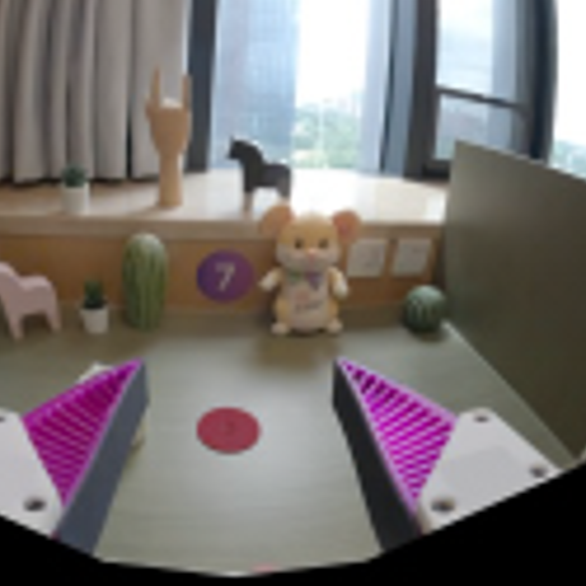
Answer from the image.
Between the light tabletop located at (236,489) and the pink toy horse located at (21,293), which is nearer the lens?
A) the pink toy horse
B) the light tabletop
B
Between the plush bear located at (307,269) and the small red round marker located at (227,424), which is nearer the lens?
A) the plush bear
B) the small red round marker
B
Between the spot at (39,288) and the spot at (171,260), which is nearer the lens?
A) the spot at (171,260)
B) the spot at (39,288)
B
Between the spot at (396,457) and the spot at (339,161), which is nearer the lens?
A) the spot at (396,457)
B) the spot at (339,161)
A
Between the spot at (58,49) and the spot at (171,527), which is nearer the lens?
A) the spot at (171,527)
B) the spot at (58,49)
A
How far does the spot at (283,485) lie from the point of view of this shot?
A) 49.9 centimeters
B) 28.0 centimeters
A
